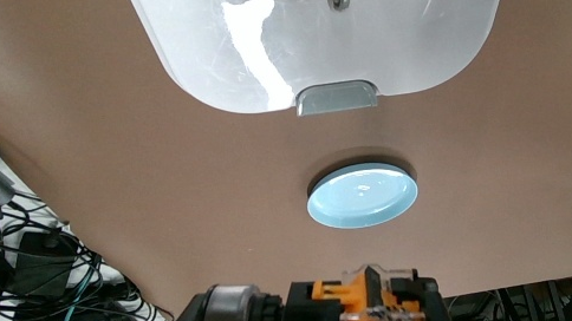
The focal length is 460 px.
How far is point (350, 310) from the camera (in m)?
0.131
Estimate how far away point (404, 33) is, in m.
0.319
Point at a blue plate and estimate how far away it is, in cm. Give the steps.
Position in the image: (361, 195)
Endpoints: (307, 206), (416, 185)
Span in pixels = √((416 − 307)² + (206 − 185)²) = 111 px
Physical span ≈ 18.3 cm
Distance from the camera = focal length × physical span ÷ span in pixels = 460 × 18.3 ÷ 111 = 75.8 cm
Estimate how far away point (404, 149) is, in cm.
69.4
